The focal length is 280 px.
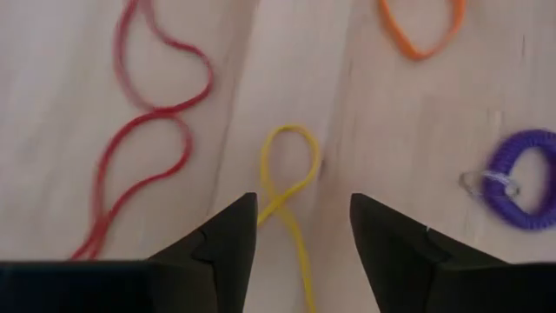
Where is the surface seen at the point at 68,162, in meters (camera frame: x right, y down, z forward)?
(-0.090, 0.001, 0.119)

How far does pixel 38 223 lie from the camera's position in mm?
116

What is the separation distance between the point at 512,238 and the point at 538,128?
61 mm

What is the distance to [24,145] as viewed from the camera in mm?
117

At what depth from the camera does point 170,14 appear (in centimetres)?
12.7

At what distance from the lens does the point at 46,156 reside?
11.8cm

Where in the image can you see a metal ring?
(496, 176)

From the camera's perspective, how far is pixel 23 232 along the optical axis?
0.115 m

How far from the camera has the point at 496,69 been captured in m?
0.148

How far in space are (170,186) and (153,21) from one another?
75 mm

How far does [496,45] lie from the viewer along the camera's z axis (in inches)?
5.85

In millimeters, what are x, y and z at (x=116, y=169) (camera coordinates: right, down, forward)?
(-71, 5, 121)

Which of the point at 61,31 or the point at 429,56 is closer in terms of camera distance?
the point at 61,31

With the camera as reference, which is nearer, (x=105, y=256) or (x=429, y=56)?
(x=105, y=256)

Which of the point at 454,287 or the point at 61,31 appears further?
the point at 61,31

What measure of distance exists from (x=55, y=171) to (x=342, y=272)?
13.5cm

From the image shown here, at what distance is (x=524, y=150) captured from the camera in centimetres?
14.7

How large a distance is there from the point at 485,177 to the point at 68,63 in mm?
206
